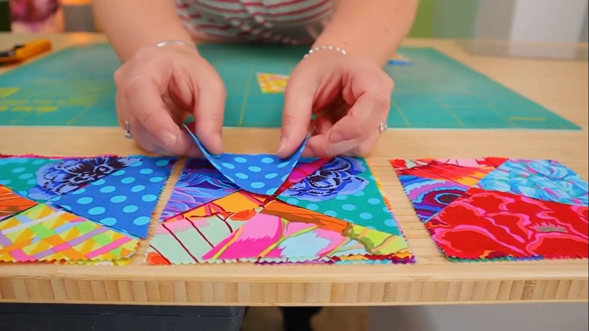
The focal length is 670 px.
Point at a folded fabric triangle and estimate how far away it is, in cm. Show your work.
Location: (252, 168)
Edges: (204, 156), (289, 173)
Apparent size = √((289 − 204)² + (173 − 156)²) = 87 px
Real size ≈ 6.7 cm
Depth = focal length × real size ÷ apparent size = 670 × 6.7 ÷ 87 = 51.6 cm
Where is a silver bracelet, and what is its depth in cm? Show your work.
Location: (326, 48)
Edges: (307, 51), (344, 49)
Apparent size = √((344 − 307)² + (51 − 49)²) = 37 px
Real size ≈ 3.4 cm
Depth = focal length × real size ÷ apparent size = 670 × 3.4 ÷ 37 = 61.6 cm
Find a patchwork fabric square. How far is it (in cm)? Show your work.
Location: (287, 221)
Edges: (155, 233), (389, 212)
Apparent size = √((389 − 155)² + (233 − 212)²) = 235 px
Real size ≈ 15.6 cm
Depth = focal length × real size ÷ apparent size = 670 × 15.6 ÷ 235 = 44.5 cm
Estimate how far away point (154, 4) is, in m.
0.67
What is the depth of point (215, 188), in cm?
49.9
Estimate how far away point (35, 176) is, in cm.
51.2
